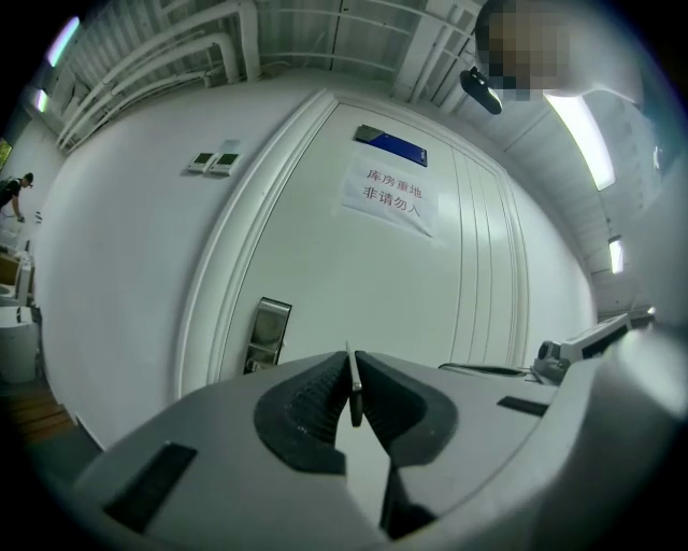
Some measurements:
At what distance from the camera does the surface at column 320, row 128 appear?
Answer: 47.8 centimeters
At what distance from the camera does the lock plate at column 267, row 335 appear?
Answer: 31.1 centimeters
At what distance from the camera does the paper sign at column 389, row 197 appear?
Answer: 44.6 centimeters
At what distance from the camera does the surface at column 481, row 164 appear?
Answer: 62.1 centimeters
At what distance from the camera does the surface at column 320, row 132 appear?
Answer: 47.2 centimeters
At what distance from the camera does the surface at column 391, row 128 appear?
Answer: 54.1 centimeters
